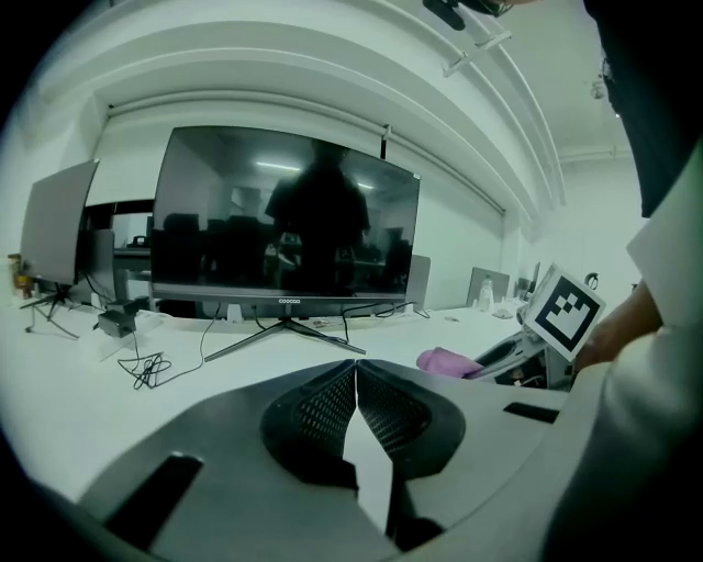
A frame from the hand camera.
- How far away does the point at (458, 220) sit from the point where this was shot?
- ~1139 mm
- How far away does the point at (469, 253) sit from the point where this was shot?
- ~1250 mm
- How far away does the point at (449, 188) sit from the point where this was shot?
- ~1058 mm
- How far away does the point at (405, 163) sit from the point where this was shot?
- ~876 mm
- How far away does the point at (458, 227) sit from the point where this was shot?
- ~1149 mm
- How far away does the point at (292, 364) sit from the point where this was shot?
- ~287 mm
